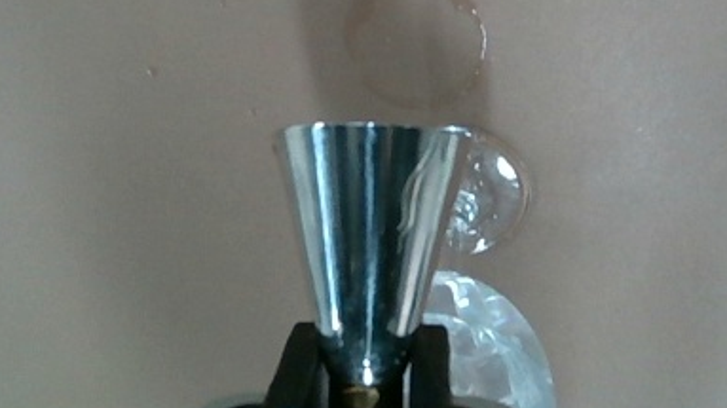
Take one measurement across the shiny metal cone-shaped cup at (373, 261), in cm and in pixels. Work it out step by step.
True span ≈ 4.8 cm
Edges: (373, 124), (373, 384)
Apparent span = 384 - 124 = 260 px
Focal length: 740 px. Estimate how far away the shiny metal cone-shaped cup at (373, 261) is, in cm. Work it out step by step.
Distance = focal length * true span / apparent span = 740 * 4.8 / 260 = 13.7 cm
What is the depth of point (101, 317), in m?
0.418
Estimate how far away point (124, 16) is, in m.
0.345
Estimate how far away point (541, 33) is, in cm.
32.5
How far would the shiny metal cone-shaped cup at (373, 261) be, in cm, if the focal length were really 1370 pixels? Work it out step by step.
Distance = focal length * true span / apparent span = 1370 * 4.8 / 260 = 25.3 cm
